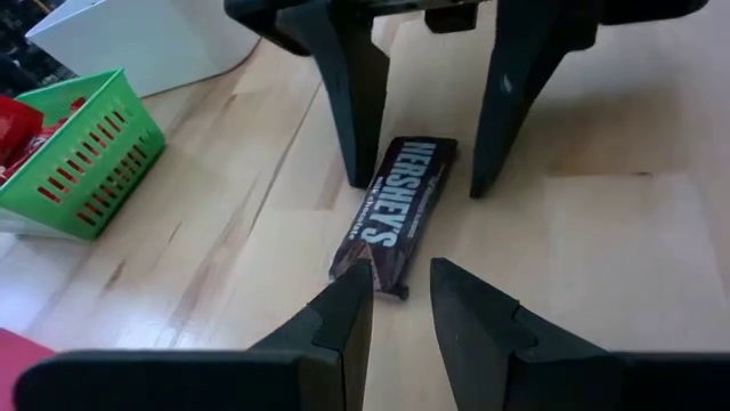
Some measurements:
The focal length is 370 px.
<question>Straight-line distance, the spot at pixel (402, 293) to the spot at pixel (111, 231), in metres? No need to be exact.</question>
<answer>0.20 m</answer>
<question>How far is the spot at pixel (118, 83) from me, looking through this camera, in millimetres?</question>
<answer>233 mm</answer>
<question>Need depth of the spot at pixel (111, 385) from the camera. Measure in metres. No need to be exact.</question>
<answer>0.04 m</answer>
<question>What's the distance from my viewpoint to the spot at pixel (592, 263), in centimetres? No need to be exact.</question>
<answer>11 cm</answer>
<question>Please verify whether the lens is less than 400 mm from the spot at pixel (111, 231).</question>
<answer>Yes</answer>
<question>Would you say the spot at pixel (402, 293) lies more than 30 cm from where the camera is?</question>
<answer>No</answer>
